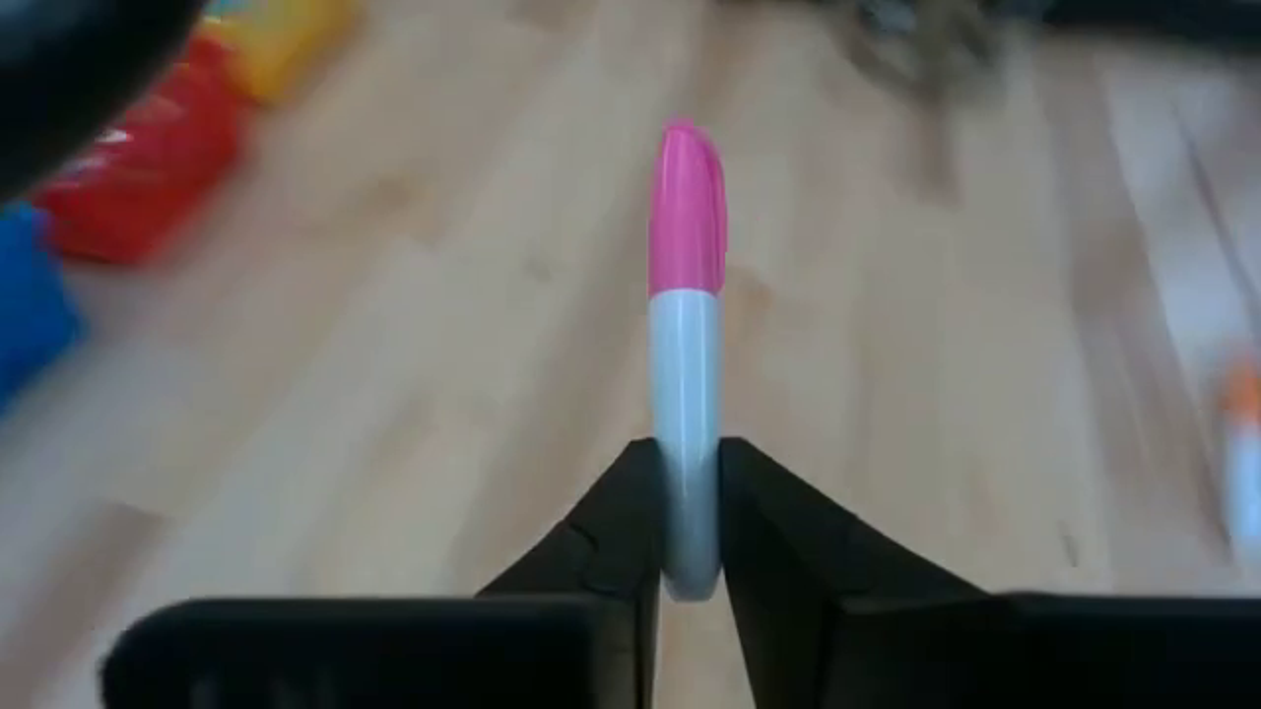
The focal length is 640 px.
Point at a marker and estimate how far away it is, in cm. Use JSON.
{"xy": [690, 197], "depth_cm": 11.7}
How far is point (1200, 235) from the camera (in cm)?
31.4
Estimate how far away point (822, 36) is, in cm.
42.3
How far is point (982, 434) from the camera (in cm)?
24.3
